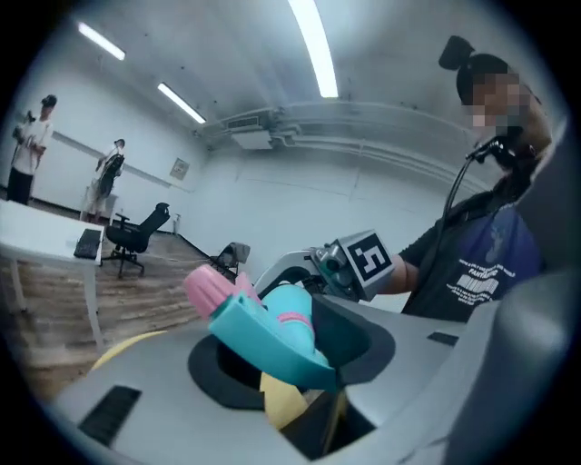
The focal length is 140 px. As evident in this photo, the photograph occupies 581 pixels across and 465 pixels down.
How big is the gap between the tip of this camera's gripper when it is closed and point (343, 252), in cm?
12.1

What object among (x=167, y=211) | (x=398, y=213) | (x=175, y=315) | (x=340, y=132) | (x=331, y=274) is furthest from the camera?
(x=340, y=132)

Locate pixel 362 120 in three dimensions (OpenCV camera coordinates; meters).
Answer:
(1.411, -2.237, 2.177)

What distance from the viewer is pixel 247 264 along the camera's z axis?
3087 millimetres

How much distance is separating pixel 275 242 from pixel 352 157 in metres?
2.518

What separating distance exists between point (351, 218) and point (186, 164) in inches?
212.50

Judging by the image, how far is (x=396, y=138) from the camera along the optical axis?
2.194 metres

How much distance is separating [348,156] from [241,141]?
8.939ft

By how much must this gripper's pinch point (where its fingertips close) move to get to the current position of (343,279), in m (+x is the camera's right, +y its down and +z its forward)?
(0.071, 0.024, 0.092)

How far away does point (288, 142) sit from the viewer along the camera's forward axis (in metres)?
2.672

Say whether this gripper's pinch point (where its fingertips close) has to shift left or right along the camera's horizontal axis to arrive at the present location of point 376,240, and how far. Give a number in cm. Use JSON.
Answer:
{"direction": "right", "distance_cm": 12.9}

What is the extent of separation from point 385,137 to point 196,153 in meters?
5.749

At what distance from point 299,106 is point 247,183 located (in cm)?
225.8

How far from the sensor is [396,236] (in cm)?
217.5

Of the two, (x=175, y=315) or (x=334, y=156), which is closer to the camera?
(x=175, y=315)

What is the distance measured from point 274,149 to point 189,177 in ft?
10.831

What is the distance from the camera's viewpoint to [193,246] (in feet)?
12.806

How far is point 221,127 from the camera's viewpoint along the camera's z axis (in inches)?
128.21

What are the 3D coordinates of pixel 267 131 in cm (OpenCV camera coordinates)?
(-56.6, -215.9, 259.2)

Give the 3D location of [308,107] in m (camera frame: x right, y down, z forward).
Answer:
(0.322, -2.655, 2.382)

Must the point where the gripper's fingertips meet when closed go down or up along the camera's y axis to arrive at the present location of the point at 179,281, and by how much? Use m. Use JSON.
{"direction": "down", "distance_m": 0.851}

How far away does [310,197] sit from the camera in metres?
2.837

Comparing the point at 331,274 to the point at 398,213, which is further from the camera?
the point at 398,213

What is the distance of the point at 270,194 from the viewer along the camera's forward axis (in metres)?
3.171

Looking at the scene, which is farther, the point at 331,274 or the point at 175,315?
the point at 175,315

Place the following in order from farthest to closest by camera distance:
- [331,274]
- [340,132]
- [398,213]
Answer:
[340,132] → [398,213] → [331,274]

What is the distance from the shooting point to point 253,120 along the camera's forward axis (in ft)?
7.911
